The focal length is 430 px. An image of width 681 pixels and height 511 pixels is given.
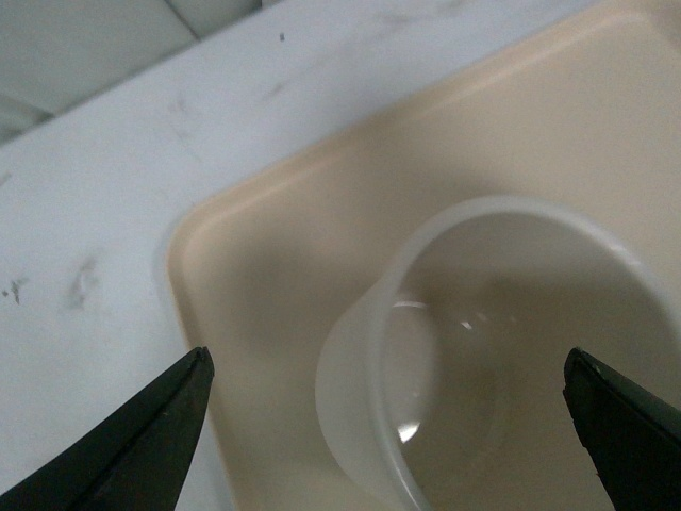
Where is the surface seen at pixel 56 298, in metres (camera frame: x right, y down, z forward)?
(-0.161, 0.021, 0.239)

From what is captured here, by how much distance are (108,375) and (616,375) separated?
0.224 m

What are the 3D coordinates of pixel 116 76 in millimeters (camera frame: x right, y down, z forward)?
(-143, -118, 269)

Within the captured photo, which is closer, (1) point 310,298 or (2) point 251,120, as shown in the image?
(1) point 310,298

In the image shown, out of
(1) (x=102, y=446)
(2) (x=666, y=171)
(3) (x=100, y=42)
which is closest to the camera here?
(1) (x=102, y=446)

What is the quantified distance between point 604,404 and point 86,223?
0.886 feet

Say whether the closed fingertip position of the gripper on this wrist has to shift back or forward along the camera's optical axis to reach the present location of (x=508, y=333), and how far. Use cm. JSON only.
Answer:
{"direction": "forward", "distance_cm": 8.5}

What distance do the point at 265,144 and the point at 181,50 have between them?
97 mm

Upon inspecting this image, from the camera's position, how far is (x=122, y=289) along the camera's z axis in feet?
0.766

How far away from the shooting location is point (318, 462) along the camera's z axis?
18.8cm

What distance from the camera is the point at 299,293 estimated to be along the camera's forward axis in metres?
0.215

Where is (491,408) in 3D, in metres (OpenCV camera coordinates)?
(0.065, 0.063, 0.183)

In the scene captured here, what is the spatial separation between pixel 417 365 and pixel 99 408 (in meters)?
0.161

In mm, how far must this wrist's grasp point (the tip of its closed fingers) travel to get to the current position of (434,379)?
101

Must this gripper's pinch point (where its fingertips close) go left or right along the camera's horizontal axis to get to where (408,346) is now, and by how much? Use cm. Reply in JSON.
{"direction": "right", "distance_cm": 2.3}

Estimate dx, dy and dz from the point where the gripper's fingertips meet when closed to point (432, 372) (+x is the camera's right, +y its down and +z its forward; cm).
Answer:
(3.3, 2.9, 9.1)

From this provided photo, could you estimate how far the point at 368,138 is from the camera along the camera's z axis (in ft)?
0.783

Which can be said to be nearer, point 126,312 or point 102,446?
point 102,446

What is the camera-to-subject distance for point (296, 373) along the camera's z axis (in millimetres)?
202

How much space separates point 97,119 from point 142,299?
0.447ft

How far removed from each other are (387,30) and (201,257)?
0.180 metres

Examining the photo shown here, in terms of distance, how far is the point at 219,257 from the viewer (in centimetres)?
22.9

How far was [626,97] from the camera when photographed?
0.734 ft

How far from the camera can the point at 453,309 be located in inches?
7.77

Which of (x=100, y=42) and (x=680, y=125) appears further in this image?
(x=100, y=42)

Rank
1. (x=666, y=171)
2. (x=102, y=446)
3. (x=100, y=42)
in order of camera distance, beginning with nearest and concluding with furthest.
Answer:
1. (x=102, y=446)
2. (x=666, y=171)
3. (x=100, y=42)

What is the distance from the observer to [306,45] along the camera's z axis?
0.889ft
